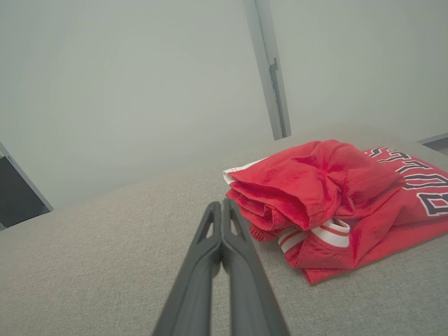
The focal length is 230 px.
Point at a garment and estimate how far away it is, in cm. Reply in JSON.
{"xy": [340, 206], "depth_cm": 22.7}
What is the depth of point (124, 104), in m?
0.77
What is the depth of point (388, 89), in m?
0.74
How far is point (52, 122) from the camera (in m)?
0.80
